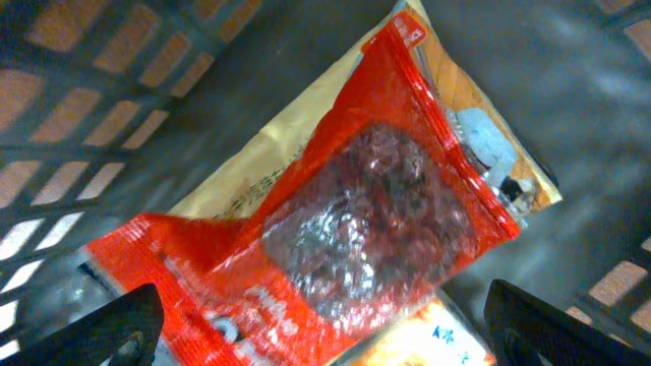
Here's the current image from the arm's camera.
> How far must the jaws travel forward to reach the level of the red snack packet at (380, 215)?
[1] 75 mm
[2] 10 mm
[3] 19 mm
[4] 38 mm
[4]
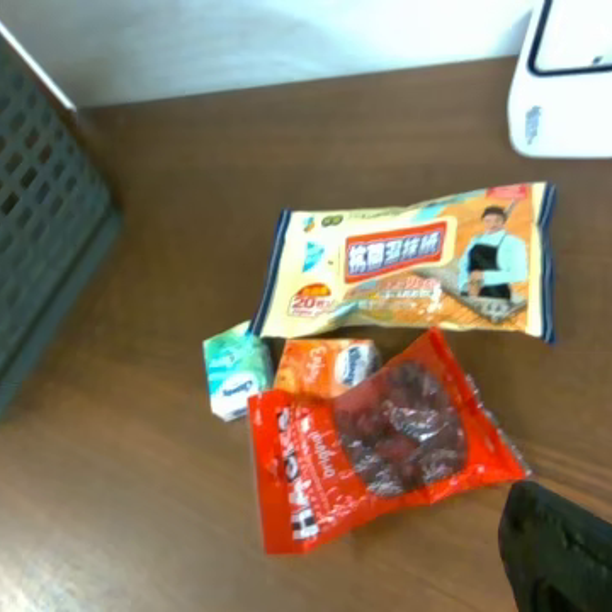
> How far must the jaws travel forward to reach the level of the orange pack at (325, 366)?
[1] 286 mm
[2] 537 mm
[1]
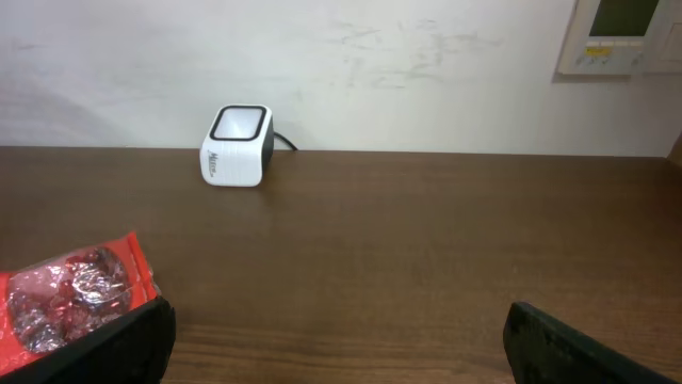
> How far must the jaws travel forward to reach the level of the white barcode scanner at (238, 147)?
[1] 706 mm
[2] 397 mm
[2]
